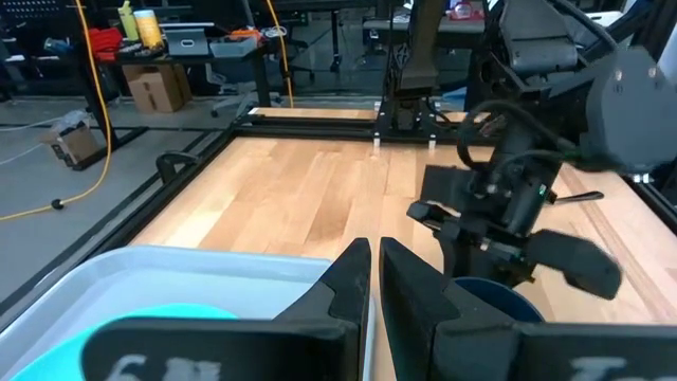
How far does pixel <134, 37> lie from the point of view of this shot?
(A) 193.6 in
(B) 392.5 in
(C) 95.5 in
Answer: (C)
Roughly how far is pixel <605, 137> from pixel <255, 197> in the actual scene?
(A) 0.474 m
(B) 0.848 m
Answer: (A)
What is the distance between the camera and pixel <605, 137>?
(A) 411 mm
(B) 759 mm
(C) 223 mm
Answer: (C)
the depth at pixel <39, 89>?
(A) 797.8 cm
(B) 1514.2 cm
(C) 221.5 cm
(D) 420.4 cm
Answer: (D)
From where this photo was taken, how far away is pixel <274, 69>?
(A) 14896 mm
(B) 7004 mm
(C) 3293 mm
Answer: (C)
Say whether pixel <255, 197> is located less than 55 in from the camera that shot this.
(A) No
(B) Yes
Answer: (B)
